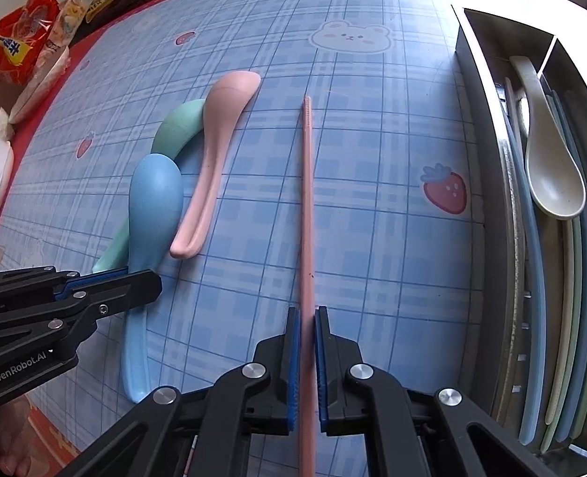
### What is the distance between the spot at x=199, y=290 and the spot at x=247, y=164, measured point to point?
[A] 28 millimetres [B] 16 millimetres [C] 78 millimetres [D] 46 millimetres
C

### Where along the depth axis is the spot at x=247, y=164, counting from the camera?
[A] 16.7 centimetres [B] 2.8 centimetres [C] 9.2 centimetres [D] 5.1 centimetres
A

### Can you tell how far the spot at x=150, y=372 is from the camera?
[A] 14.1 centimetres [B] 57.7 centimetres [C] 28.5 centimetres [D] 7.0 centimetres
A

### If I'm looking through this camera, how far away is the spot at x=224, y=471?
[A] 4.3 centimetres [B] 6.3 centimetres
A

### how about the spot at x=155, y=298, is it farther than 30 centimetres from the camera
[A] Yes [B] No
B

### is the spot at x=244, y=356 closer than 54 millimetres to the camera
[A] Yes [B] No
B

